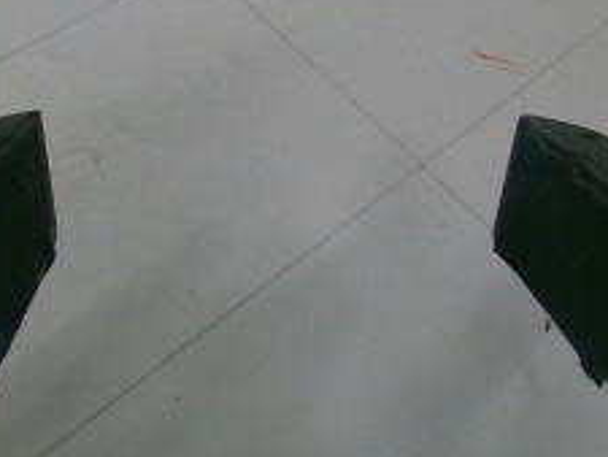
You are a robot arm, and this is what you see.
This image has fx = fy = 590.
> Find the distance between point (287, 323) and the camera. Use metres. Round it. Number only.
0.12
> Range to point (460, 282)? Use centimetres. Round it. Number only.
13
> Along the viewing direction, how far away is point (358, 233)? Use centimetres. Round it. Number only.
13
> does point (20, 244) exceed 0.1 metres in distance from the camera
no
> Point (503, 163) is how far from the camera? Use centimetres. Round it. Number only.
15
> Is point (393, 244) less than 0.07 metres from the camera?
no
